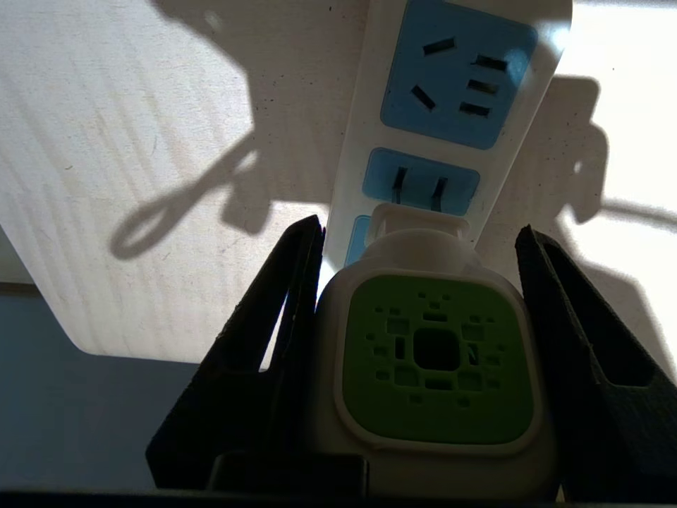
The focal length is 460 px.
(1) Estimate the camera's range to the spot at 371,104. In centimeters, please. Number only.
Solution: 13.1
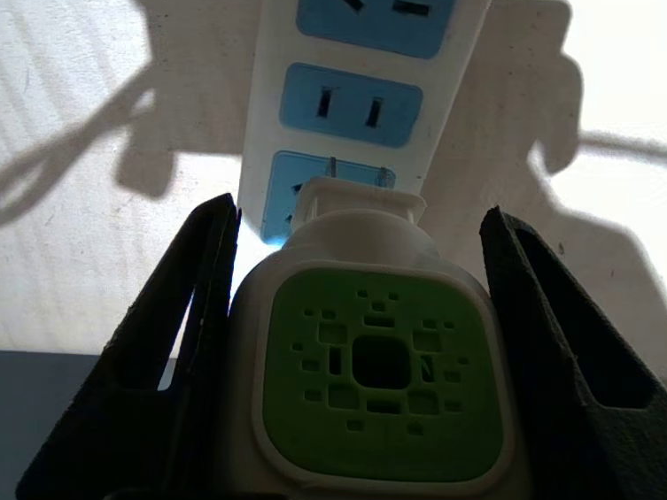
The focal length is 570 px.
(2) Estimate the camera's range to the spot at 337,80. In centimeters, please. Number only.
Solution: 14.4
